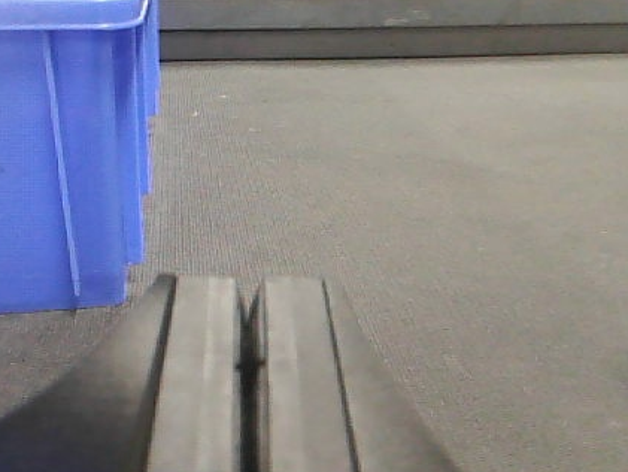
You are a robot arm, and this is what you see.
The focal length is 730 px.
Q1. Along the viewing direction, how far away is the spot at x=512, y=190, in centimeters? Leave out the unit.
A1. 58.1

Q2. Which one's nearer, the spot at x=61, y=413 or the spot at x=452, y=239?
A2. spot at x=61, y=413

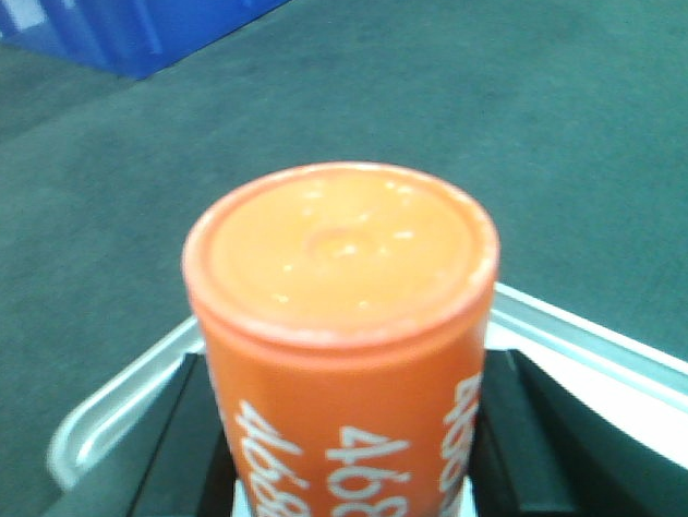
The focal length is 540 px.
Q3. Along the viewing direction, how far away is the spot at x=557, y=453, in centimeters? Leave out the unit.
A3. 7.8

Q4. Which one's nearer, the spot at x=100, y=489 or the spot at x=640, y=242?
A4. spot at x=100, y=489

